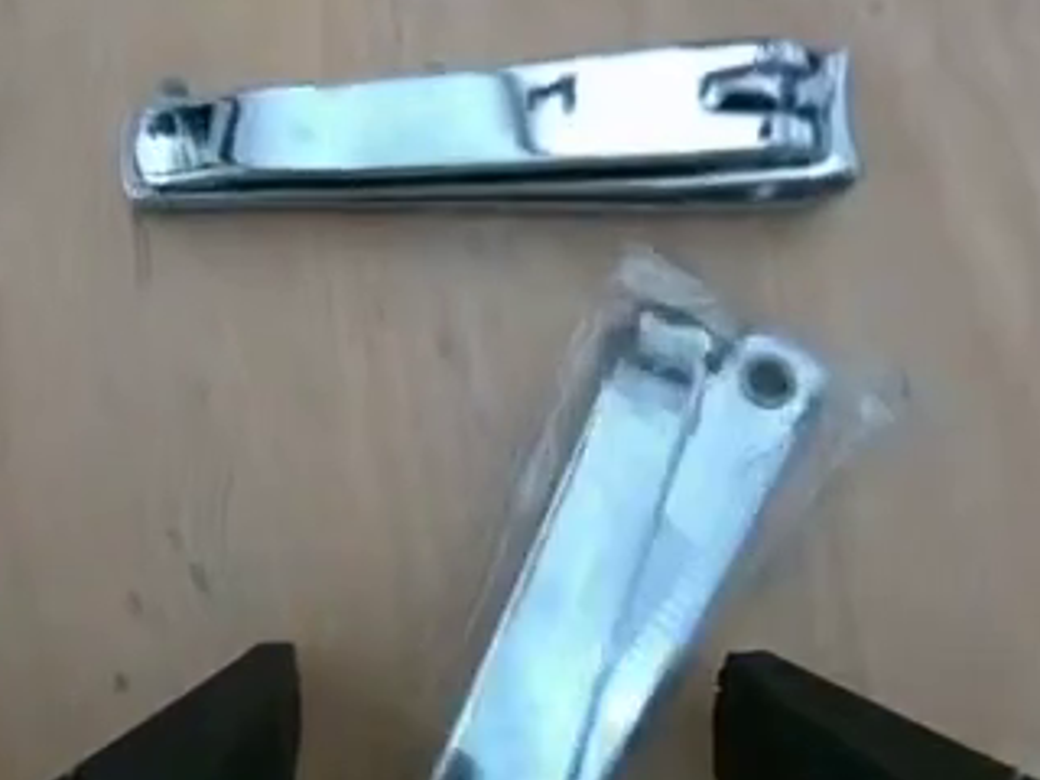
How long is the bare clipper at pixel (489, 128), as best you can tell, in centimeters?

7.7 cm

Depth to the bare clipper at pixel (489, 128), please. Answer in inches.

4.4 in

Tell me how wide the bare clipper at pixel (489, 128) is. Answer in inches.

0.5 in

